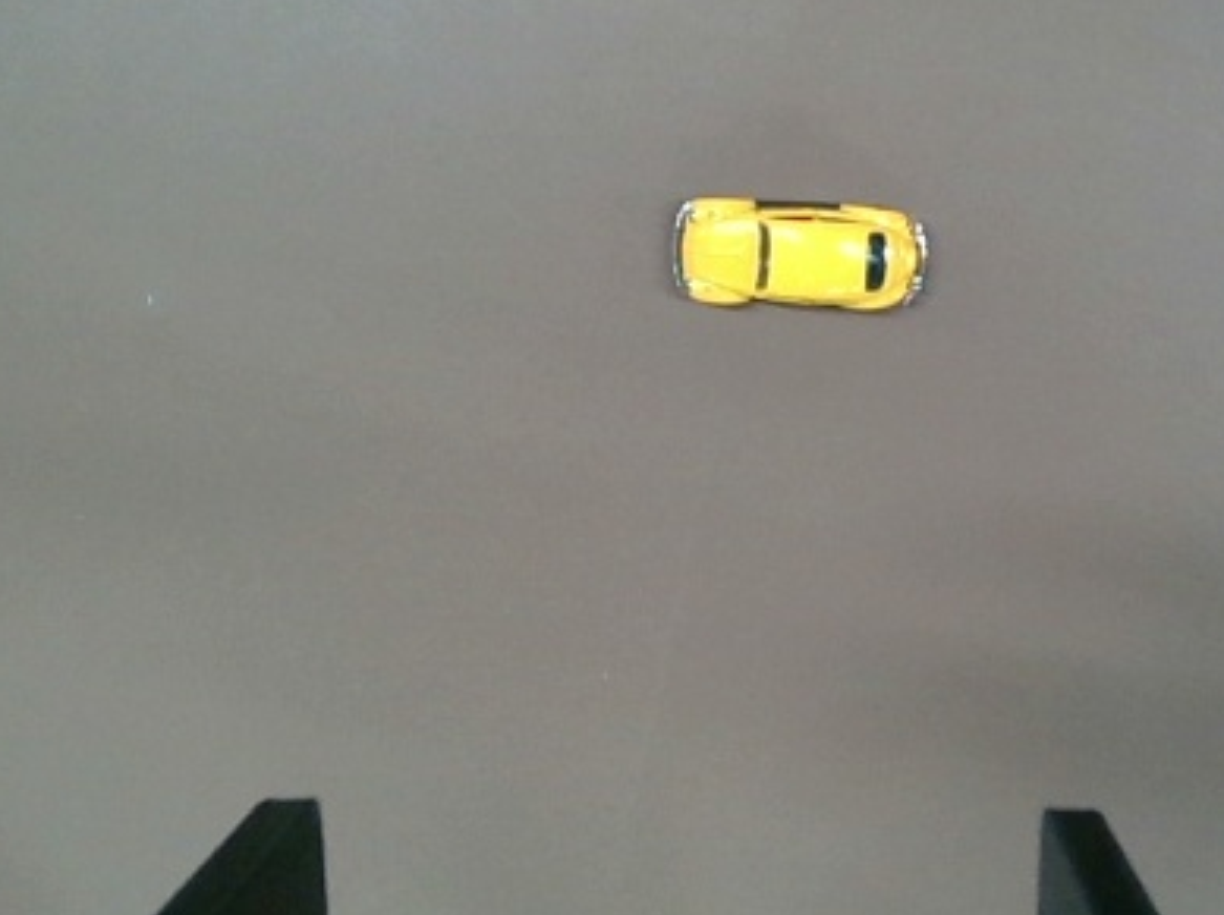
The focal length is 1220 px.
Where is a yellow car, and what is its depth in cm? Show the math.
Location: (741, 246)
Edges: (673, 249), (925, 259)
Apparent size = √((925 - 673)² + (259 - 249)²) = 252 px
True size ≈ 11.2 cm
Depth = focal length · true size / apparent size = 1220 · 11.2 / 252 = 54.2 cm
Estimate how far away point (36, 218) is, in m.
0.568
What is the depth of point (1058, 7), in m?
0.539
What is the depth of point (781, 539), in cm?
58.9
